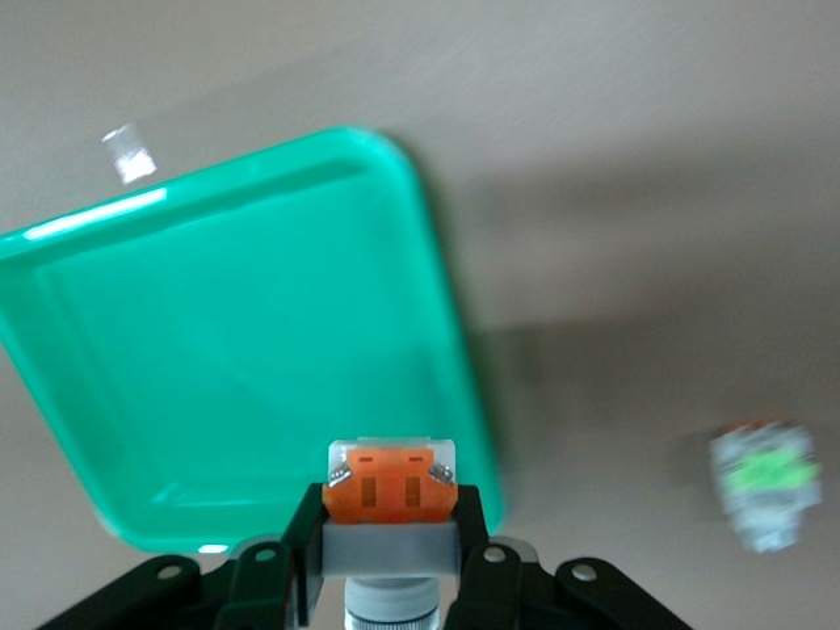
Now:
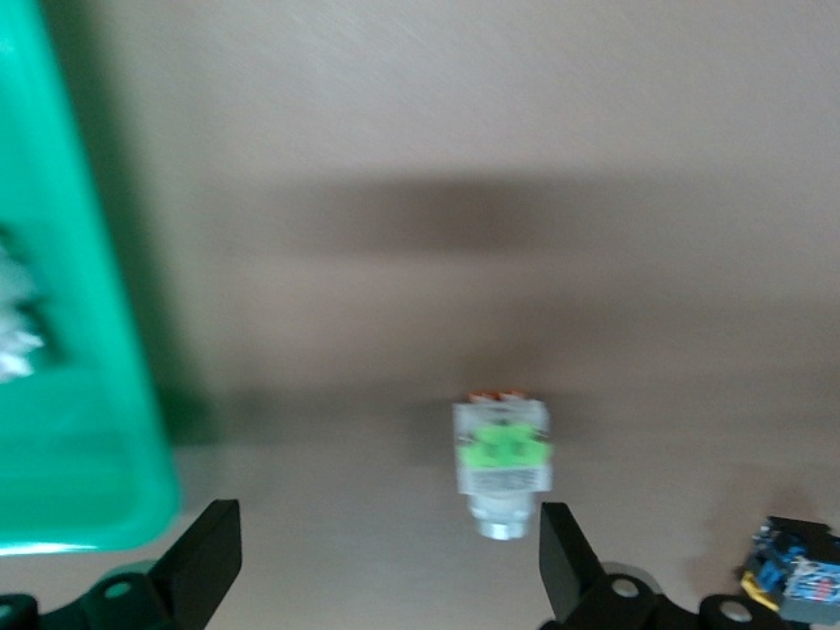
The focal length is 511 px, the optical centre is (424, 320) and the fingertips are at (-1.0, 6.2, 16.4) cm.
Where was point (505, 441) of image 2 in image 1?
[773, 463]
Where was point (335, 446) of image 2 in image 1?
[609, 470]
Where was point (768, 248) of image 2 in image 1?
out of view
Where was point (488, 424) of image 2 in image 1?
[757, 451]
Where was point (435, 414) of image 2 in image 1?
[697, 442]
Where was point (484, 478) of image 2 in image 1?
[758, 494]
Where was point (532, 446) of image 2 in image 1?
[801, 467]
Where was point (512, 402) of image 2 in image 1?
[773, 430]
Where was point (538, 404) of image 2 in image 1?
[798, 430]
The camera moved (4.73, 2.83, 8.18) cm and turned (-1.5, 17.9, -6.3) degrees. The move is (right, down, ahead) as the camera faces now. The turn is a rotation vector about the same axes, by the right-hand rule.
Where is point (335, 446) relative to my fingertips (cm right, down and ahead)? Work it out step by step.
Match in image 1: (609, 470)
Lens distortion: small
Corrected for the turn = (609, 470) rotated by (1.5, -17.9, 6.3) degrees = (426, 457)
Parallax in x = 426 - 335 = 91 px
Pixels from centre = 426 - 424 = 2 px
Depth = (focal length * move right - pixels from centre * move ahead) / parallax = (511 * 4.73 - 2 * 8.18) / 91 = (2417.03 - 16.36) / 91 = 2400.67 / 91 = 26.4 cm
Right of the camera = (x - centre x) * depth / focal length = (335 - 424) * 26.4 / 511 = -4.6 cm
Down from the camera = (y - centre y) * depth / focal length = (446 - 320) * 26.4 / 511 = 6.5 cm
Offset = (right, down, depth) - fingertips = (-4.6, 6.5, 26.4) - (-1.0, 6.2, 16.4) = (-3.6, 0.3, 10.0) cm
Is that point where the fingertips would close? no
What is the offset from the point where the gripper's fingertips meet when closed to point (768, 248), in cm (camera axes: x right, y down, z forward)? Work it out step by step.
Match in image 1: out of view, so can't triangulate
Depth ~ 21.4 cm
Right of the camera ~ 14.6 cm
Down from the camera ~ -3.1 cm
Offset = (right, down, depth) - fingertips = (14.6, -3.1, 21.4) - (-1.0, 6.2, 16.4) = (15.6, -9.3, 5.0) cm
Is that point where the fingertips would close? no
